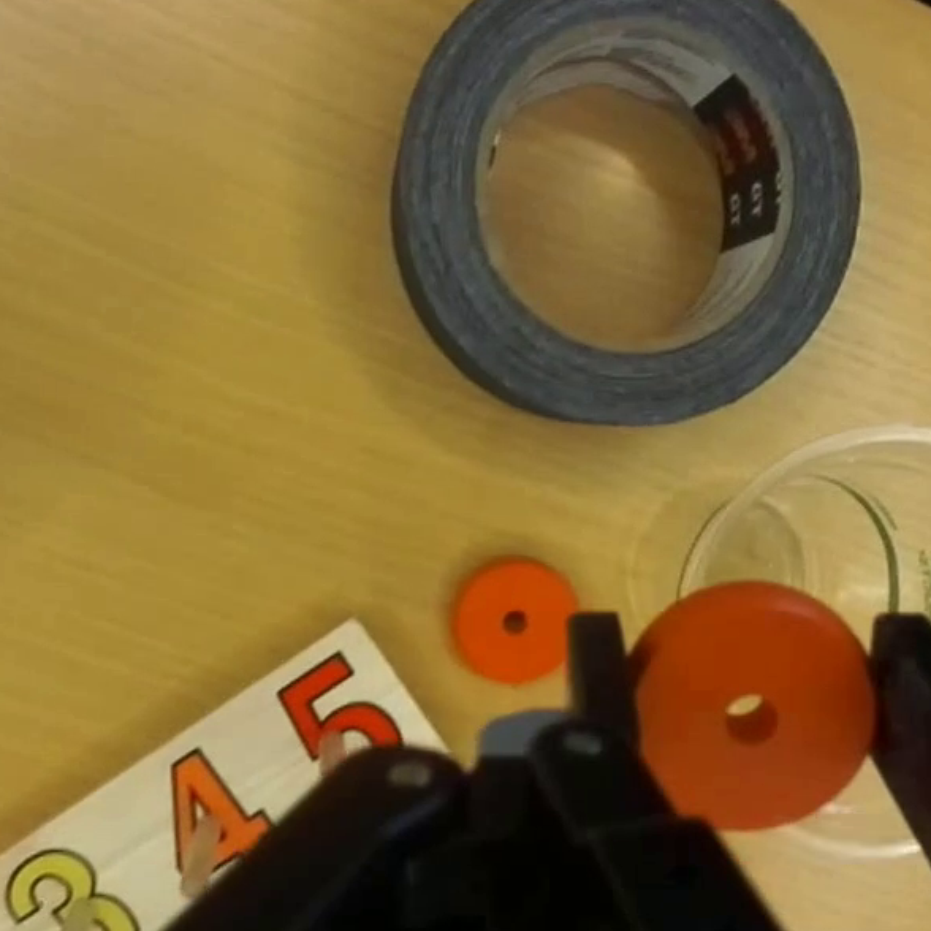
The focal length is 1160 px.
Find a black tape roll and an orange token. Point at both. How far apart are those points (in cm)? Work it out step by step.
Black tape roll: at (659, 26), depth: about 29.5 cm
Orange token: at (751, 659), depth: about 16.8 cm
Offset across the image: about 14.7 cm
Depth offset = 29.5 - 16.8 = 12.7 cm
Distance = sqrt(offset across the image^2 + depth offset^2) = sqrt(14.7^2 + 12.7^2) = 19.4 cm
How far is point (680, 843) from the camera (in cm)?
10.1
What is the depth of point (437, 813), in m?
0.114
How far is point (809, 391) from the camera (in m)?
0.357
